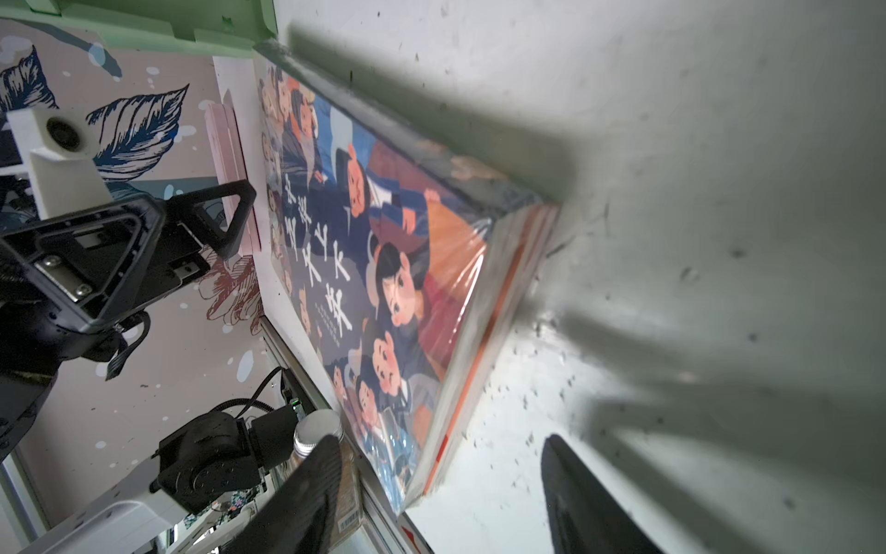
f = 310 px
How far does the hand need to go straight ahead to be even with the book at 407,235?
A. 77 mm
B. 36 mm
B
